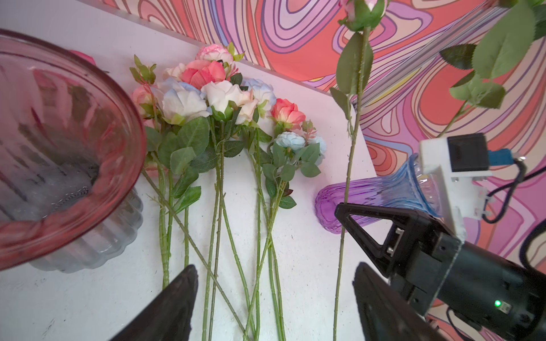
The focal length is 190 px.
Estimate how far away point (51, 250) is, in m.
0.07
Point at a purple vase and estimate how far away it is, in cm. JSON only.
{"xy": [404, 189], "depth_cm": 29.8}
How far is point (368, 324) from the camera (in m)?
0.08
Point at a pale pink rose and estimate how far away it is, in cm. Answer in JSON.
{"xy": [213, 52], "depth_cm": 35.8}
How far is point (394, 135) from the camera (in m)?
0.69
